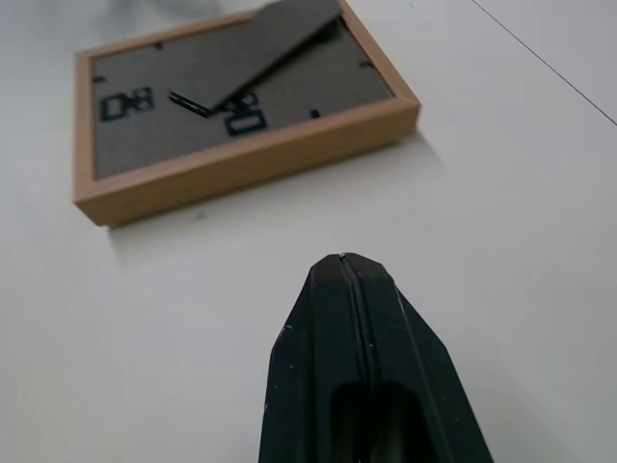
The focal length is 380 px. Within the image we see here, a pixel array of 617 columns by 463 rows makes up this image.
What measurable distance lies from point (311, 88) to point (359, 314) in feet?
0.506

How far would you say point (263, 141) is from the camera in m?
0.178

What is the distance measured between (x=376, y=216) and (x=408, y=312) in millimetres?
116

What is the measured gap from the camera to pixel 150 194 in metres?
0.178

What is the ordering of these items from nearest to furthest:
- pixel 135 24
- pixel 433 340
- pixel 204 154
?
1. pixel 433 340
2. pixel 204 154
3. pixel 135 24

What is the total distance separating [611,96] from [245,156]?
21.5cm

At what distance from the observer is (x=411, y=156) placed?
0.201m

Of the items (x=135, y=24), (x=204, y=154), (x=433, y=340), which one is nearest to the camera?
(x=433, y=340)

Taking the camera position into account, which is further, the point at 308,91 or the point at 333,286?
the point at 308,91

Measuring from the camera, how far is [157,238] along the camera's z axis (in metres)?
0.185

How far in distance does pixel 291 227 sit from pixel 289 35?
0.112m

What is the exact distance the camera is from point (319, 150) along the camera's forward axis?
0.188 m

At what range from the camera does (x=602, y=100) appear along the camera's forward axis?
0.217 metres

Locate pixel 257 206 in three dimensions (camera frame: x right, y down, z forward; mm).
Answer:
(-23, -12, 191)

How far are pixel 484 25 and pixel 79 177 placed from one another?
0.271 meters

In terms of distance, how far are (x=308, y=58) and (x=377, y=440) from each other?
0.638 feet

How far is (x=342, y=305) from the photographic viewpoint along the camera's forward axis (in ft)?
0.234

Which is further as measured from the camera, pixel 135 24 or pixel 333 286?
pixel 135 24

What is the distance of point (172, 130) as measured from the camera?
187mm

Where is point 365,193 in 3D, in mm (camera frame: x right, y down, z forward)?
(31, -19, 190)

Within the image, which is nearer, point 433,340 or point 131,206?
point 433,340

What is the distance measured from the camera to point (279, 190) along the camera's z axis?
195mm

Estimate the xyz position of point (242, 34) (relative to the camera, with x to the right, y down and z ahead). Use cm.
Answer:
(-3.5, -11.5, 21.9)
